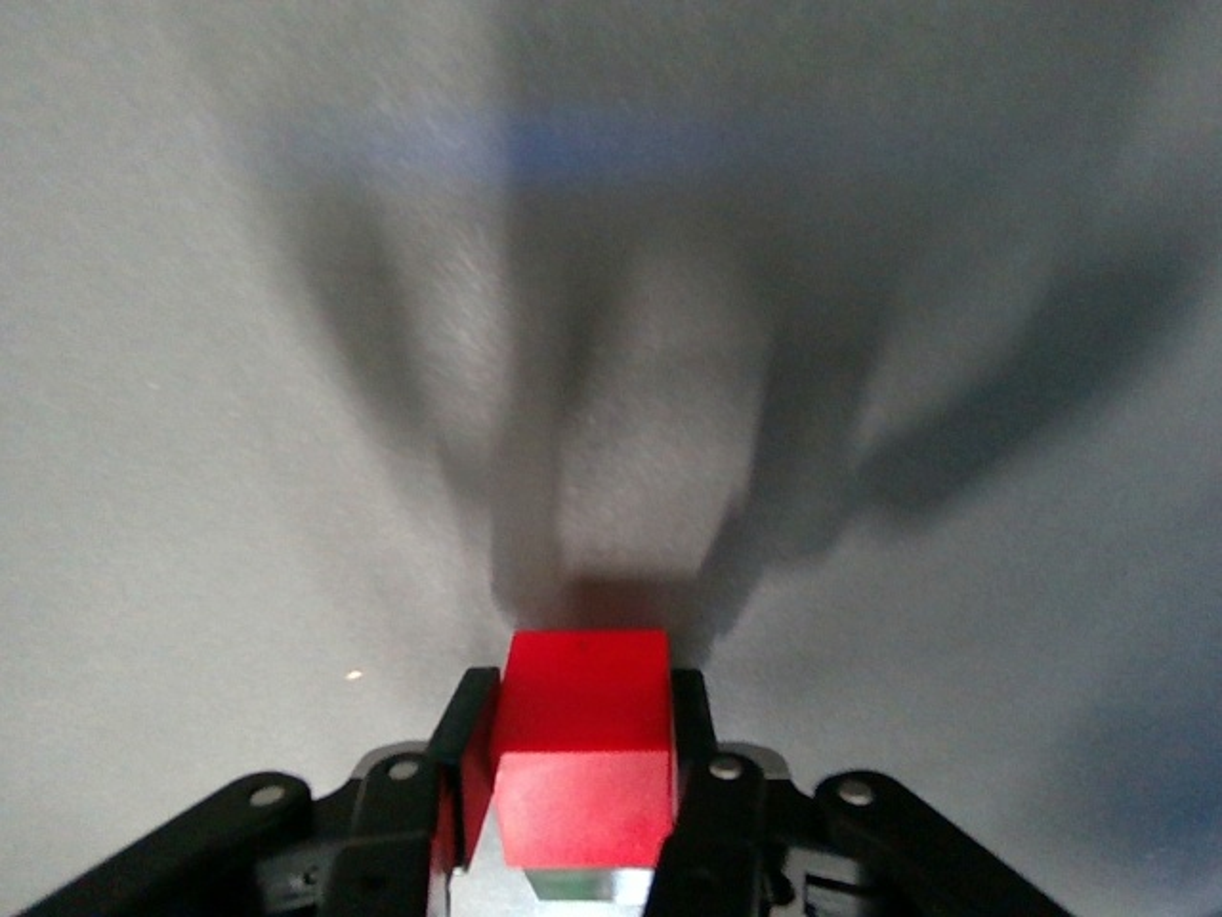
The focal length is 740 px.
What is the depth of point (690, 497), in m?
0.14
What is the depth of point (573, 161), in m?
0.10
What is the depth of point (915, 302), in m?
0.12
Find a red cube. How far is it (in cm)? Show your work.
Pixel: (583, 738)
Opposite edges: (584, 631), (584, 870)
Span in pixels = 870 - 631 = 239 px
Actual span ~ 4.7 cm
Depth = focal length * actual span / span in pixels = 740 * 4.7 / 239 = 14.6 cm
